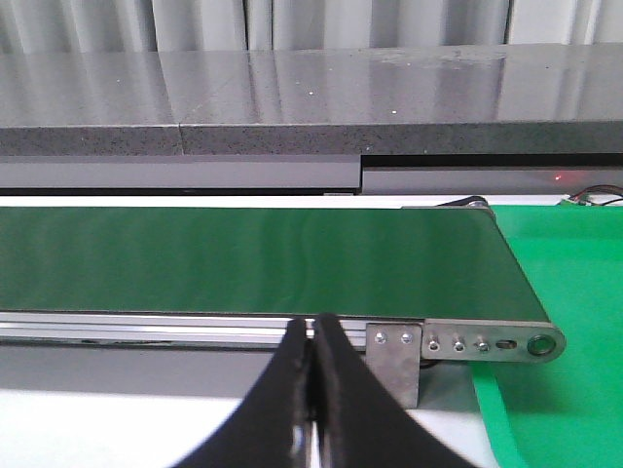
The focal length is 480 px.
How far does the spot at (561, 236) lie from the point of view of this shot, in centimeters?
48.9 centimeters
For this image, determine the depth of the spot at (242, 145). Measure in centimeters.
57.8 centimeters
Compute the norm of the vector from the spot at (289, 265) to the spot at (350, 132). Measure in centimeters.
26.3 centimeters
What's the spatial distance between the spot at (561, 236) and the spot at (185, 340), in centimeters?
38.6 centimeters
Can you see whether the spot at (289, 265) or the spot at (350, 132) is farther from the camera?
the spot at (350, 132)
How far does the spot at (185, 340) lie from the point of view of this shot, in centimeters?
30.8 centimeters
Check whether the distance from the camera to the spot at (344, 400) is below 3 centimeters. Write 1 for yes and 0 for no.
0
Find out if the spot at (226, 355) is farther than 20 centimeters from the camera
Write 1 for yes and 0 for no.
1
